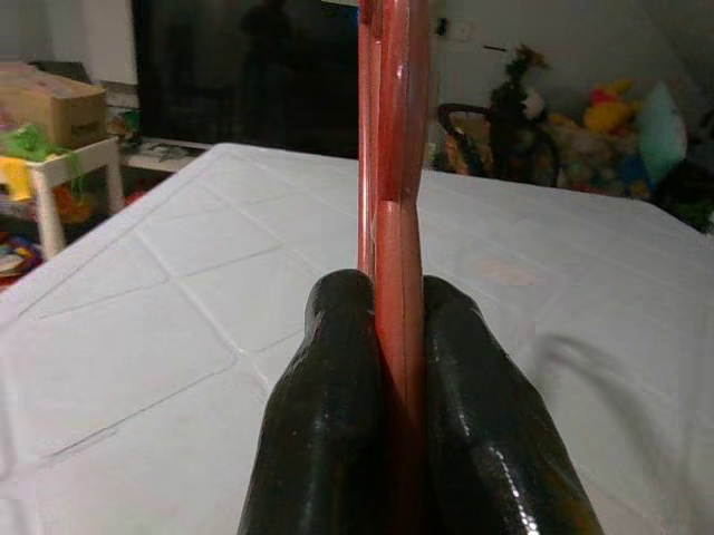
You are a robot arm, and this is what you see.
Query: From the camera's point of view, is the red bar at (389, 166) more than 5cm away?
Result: yes
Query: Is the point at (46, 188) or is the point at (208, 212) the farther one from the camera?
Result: Looks like the point at (46, 188).
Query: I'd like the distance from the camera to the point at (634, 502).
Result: Somewhere near 21.9cm.
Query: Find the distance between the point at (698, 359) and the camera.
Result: Depth: 34.6cm.
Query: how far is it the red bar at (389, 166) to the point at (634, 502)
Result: About 23.0cm apart.
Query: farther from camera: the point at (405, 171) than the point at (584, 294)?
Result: no
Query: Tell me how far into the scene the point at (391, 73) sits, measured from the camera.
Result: Roughly 8.2cm.
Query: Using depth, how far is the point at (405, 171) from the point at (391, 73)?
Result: About 1.9cm.
